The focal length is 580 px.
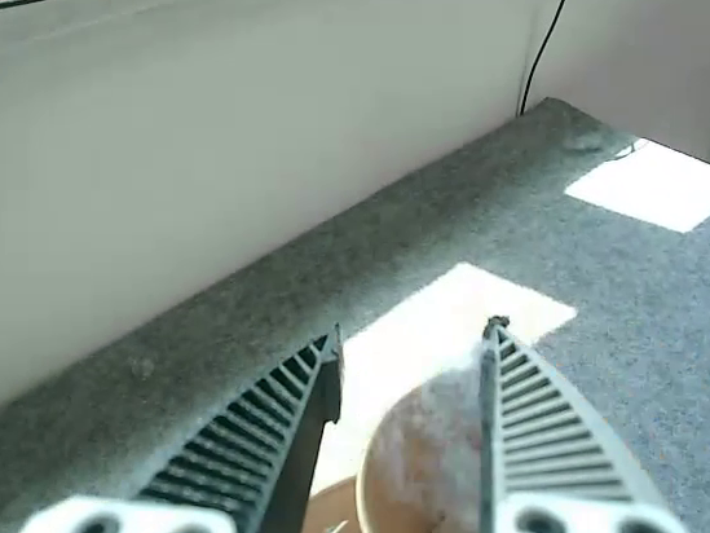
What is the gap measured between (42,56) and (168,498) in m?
0.334

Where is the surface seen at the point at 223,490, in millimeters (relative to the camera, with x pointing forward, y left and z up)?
(89, 20, -34)

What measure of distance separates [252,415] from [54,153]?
0.336 m

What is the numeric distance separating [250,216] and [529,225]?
257 millimetres

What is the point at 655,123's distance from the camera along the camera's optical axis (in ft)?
3.053

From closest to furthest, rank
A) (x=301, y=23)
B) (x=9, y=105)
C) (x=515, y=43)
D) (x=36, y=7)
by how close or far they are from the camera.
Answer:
(x=36, y=7)
(x=9, y=105)
(x=301, y=23)
(x=515, y=43)

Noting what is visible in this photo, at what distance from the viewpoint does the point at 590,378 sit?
1.368ft

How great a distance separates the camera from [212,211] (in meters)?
0.481

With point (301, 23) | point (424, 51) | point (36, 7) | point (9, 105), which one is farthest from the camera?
point (424, 51)

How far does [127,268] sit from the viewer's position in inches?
18.04

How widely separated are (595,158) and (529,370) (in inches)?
22.04

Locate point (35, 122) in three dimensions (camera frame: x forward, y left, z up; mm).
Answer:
(358, 195, 88)

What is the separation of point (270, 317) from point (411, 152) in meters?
0.238

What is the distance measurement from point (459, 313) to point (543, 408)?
1.228 feet

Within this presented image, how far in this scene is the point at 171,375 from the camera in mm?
452

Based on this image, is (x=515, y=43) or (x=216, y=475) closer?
(x=216, y=475)

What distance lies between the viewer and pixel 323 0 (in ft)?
1.445

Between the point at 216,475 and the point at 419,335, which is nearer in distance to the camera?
the point at 216,475

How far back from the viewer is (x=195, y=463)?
0.306ft

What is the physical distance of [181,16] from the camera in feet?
1.240

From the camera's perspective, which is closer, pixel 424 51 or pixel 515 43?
pixel 424 51

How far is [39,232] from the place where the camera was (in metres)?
0.398

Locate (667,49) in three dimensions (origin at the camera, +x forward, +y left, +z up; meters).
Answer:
(0.834, -0.452, 0.313)
